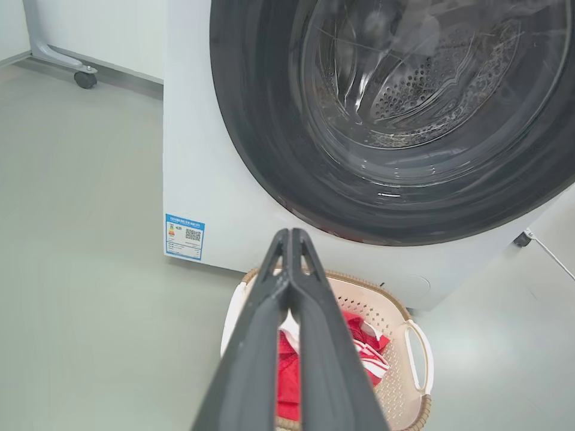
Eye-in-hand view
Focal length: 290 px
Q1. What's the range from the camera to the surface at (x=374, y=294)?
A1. about 0.507 metres

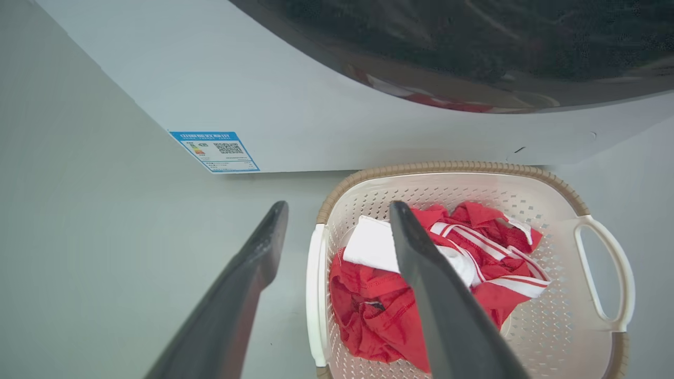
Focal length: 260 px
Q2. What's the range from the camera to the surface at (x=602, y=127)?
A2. about 0.305 metres

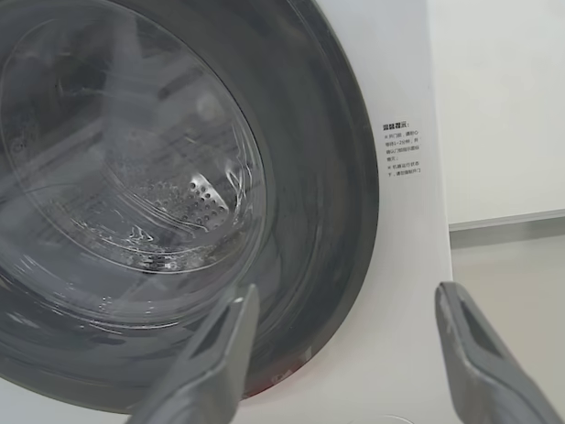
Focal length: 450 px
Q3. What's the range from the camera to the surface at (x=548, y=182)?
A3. about 0.966 metres

